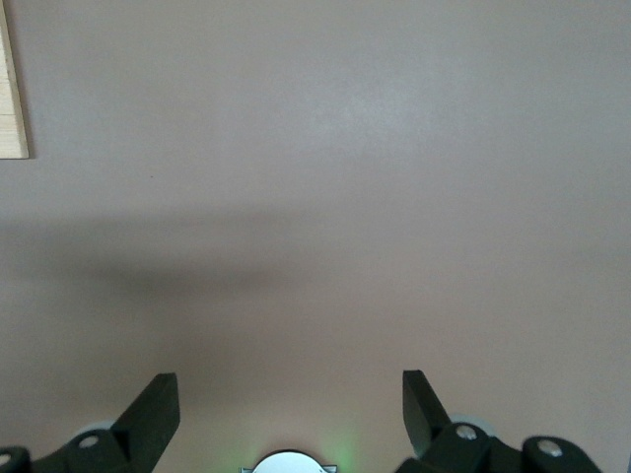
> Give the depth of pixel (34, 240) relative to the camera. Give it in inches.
Roughly 24.3 in
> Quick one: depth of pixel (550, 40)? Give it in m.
Roughly 0.576 m
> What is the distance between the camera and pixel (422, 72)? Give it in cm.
Roughly 58.1 cm
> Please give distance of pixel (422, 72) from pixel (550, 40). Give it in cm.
Roughly 20.0 cm
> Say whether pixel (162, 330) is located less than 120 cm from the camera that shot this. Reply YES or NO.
YES
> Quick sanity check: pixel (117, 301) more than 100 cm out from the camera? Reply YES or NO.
NO
